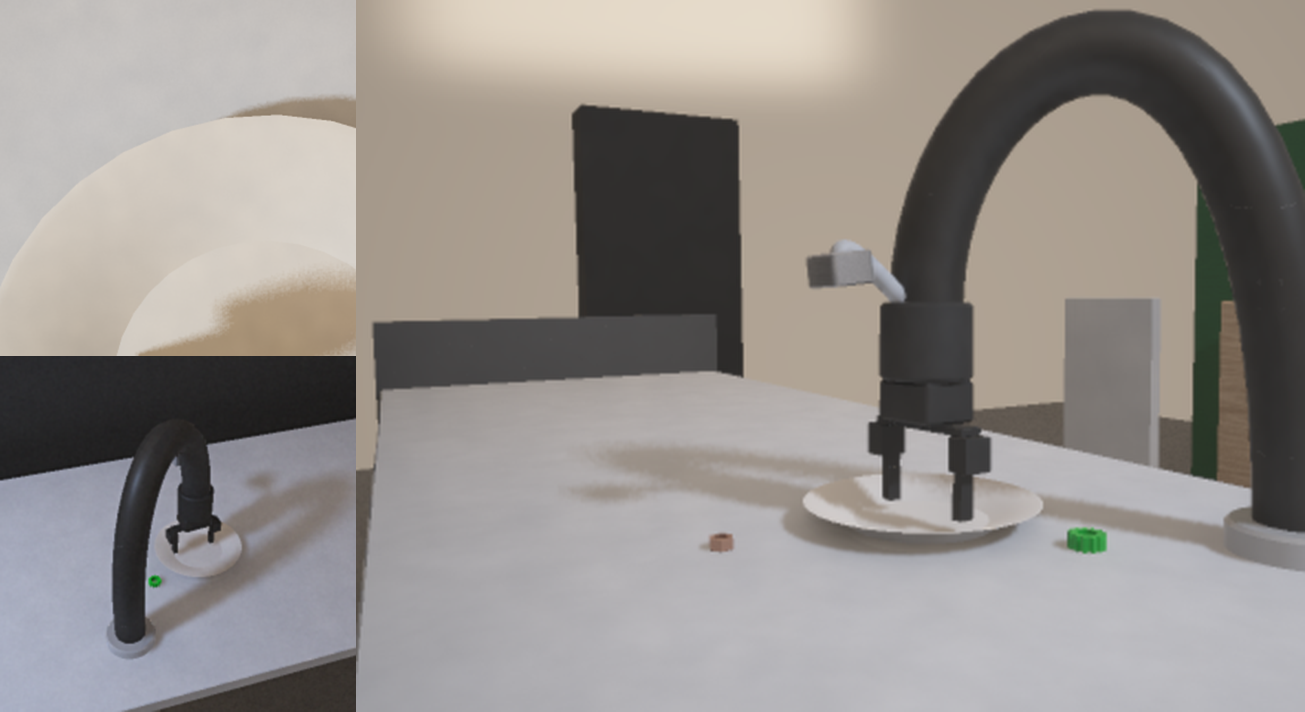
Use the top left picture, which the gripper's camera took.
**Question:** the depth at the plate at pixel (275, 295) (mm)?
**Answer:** Around 174 mm

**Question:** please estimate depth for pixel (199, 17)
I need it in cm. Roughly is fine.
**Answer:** Around 18 cm

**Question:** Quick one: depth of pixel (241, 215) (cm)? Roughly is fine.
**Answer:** Around 17 cm

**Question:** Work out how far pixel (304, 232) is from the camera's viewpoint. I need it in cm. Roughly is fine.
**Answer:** Around 17 cm

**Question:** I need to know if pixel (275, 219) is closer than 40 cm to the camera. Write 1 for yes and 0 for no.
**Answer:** 1

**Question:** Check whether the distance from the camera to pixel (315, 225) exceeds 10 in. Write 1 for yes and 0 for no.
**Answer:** 0

